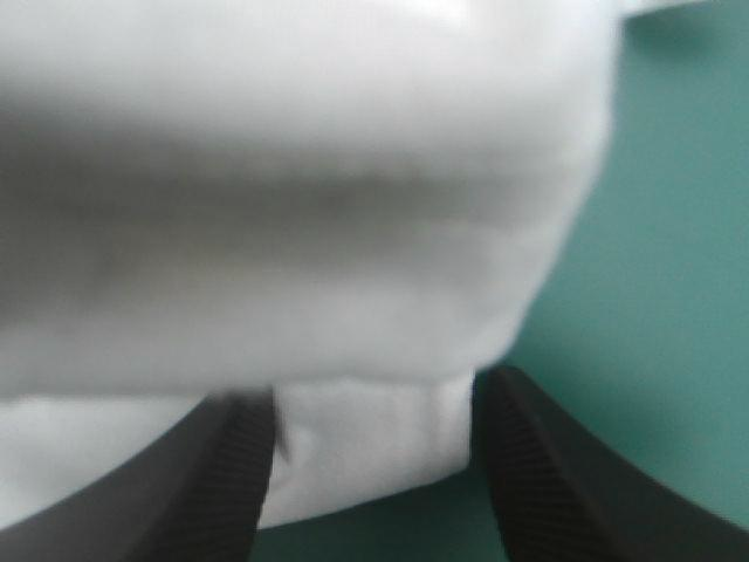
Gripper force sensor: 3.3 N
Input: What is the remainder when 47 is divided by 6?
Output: The remainder is 5.
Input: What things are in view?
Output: White cloth-like material, green surface, two dark gripper fingers
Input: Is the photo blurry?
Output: Yes, it is blurry.
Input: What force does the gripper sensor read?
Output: The gripper force sensor reads 3.3 N.
Input: How far does the hand need to go straight ahead to be even with the spot at x=667, y=234? I need it in cm.
Output: 1.3 centimetres
Input: Would lining up on the spot at x=667, y=234 mean heading right? (Y/N)
Output: Y
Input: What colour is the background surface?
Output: Teal green
